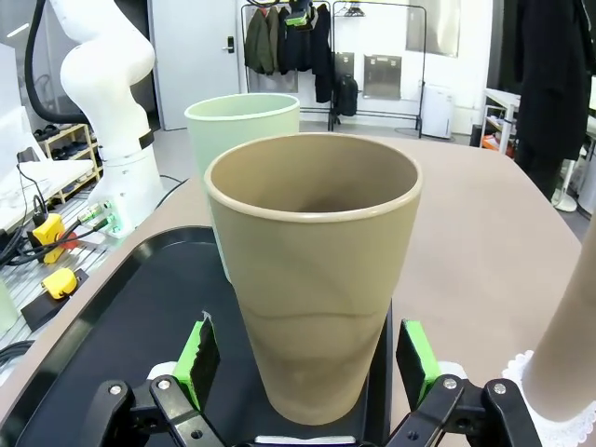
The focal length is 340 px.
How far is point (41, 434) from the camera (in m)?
0.160
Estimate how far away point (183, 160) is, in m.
3.016
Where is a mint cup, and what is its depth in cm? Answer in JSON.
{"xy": [243, 121], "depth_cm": 20.1}
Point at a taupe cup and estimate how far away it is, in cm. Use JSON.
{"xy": [312, 278], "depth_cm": 10.8}
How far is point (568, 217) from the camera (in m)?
2.010
